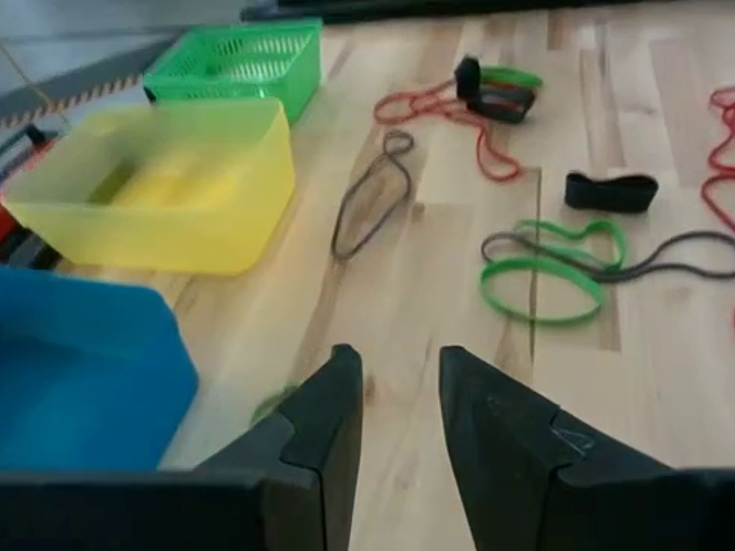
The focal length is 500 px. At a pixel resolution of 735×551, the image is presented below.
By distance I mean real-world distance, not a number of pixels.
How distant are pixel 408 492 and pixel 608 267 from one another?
174mm

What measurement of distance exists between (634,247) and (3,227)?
1.55 m

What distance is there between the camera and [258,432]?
0.221 feet

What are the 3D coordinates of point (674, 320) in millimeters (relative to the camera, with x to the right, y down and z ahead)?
(164, 24, 266)

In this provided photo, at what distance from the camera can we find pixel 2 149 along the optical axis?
1.45m

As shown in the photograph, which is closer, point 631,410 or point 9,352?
point 631,410

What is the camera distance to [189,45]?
1.661ft

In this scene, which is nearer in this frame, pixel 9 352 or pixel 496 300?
pixel 496 300

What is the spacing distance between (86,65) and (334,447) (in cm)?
359.7

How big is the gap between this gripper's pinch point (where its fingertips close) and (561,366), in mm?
178

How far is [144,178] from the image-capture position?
44.2 cm

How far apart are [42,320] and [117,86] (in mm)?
2849

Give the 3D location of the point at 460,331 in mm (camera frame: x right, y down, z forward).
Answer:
(53, 32, 284)

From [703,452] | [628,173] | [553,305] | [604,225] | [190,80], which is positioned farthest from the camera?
[190,80]

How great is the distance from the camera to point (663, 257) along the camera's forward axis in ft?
0.97

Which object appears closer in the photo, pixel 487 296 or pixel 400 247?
pixel 487 296

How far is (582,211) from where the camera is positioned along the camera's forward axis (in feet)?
1.08

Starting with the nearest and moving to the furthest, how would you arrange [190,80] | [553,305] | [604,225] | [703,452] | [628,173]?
[703,452], [553,305], [604,225], [628,173], [190,80]

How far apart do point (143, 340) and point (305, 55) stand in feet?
1.00

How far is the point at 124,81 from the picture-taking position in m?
2.71

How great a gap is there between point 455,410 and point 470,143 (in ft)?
1.12

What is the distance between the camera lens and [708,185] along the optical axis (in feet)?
1.07

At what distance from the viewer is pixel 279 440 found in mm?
65

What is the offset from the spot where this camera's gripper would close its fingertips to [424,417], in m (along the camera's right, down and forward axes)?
(0.021, 0.052, 0.143)

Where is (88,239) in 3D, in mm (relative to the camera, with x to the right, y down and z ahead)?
(-196, -25, 342)

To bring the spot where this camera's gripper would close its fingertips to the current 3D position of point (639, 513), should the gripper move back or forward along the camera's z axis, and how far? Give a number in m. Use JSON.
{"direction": "back", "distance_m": 0.067}

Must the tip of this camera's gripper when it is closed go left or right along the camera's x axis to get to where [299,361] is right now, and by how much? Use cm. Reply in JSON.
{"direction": "left", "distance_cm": 4.7}
